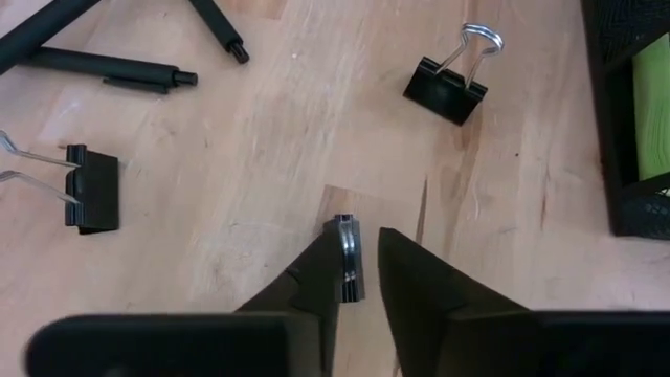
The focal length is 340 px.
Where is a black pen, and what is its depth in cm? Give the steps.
Position in the image: (148, 76)
Endpoints: (24, 58), (196, 83)
Apparent size = √((196 − 24)² + (83 − 58)²) = 174 px
Physical size ≈ 7.7 cm
Depth = focal length × physical size / apparent size = 340 × 7.7 / 174 = 15.0 cm
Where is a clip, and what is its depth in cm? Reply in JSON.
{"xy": [447, 93], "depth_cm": 15.4}
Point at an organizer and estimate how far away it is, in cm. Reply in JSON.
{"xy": [626, 24], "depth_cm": 15.9}
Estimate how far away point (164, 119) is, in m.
0.156
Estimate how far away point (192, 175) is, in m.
0.149
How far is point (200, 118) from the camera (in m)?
0.157
